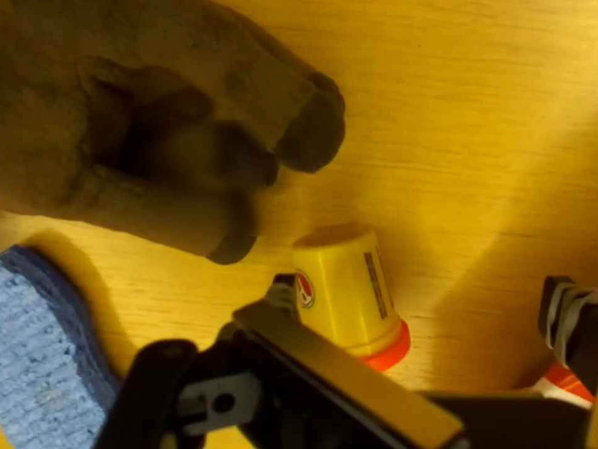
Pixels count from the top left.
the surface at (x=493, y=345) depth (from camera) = 233 mm
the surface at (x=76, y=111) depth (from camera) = 161 mm
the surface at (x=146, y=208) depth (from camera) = 179 mm
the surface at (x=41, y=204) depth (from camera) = 169 mm
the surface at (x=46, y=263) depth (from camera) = 232 mm
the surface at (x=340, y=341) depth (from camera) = 189 mm
